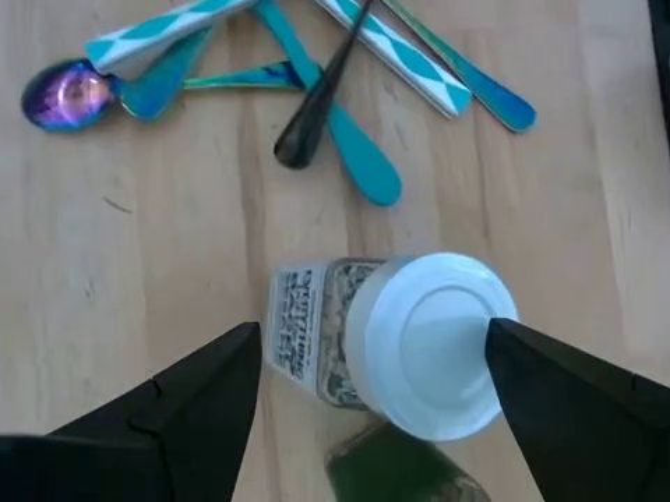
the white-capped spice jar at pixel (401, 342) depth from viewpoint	10.3 centimeters
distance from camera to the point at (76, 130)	19.9 centimeters
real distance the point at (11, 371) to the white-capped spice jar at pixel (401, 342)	17.6 centimeters
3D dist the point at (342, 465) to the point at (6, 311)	15.7 centimeters
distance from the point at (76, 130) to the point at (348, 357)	16.8 centimeters
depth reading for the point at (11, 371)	18.6 centimeters
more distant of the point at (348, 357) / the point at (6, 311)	the point at (6, 311)
